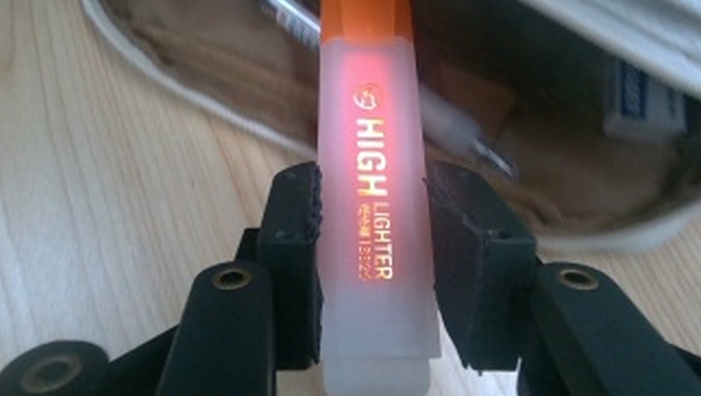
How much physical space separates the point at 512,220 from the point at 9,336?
0.458 ft

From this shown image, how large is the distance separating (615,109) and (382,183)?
0.086 metres

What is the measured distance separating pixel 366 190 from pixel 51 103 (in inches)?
4.90

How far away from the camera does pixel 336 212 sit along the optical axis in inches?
3.45

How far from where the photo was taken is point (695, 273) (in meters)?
0.143

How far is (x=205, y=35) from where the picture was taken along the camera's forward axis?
0.148 m

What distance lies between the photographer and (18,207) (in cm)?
14.2

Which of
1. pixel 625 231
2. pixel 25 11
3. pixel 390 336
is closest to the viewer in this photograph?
pixel 390 336

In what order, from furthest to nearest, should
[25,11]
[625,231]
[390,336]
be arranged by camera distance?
[25,11] > [625,231] > [390,336]

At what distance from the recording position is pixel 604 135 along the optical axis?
0.141 metres

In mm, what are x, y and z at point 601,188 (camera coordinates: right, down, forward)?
(73, -3, 139)

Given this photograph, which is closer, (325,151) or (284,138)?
(325,151)

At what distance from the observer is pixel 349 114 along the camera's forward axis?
0.093 m

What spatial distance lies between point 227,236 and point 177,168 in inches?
1.09

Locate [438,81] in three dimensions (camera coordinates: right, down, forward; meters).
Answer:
(0.027, -0.036, 0.144)

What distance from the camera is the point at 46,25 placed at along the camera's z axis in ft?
0.525

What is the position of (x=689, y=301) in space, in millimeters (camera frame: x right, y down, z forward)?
(97, 30, 141)

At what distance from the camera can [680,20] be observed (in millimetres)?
77

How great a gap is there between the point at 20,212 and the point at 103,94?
4.5 centimetres

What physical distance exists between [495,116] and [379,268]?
0.255ft

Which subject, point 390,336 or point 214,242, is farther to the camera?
point 214,242

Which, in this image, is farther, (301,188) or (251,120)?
(251,120)

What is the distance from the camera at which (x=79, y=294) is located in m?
0.136
